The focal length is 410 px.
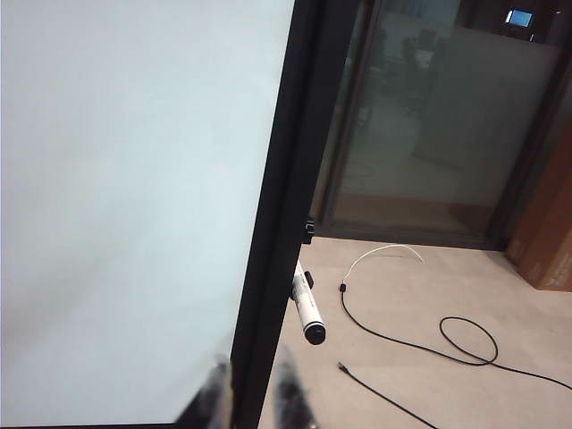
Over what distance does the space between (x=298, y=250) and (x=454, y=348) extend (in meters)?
1.56

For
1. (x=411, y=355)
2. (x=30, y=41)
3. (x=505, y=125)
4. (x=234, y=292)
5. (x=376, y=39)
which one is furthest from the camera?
(x=505, y=125)

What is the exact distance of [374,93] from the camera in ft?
6.37

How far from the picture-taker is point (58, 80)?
0.24 m

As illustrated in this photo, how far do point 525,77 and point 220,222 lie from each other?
2.28 metres

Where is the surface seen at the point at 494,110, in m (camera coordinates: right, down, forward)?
(1.059, -0.535, 2.127)

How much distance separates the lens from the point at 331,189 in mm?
2128

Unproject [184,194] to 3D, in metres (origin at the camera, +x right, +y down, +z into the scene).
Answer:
(-0.075, -0.013, 0.286)

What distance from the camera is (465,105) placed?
207.4 centimetres

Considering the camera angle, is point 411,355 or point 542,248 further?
point 542,248

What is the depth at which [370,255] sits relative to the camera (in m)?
2.20

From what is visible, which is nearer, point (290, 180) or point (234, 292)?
point (290, 180)

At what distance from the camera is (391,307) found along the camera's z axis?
1.79 metres

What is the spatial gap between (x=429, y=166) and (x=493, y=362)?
3.391 ft

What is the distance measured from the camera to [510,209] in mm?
2419

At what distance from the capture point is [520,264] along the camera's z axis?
7.911ft

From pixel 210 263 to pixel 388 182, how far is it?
198.0 cm

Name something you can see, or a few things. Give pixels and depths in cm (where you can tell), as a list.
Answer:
- white cable (387,247)
- black cable (455,345)
- dark glass door (429,124)
- pen (307,313): 29.5 cm
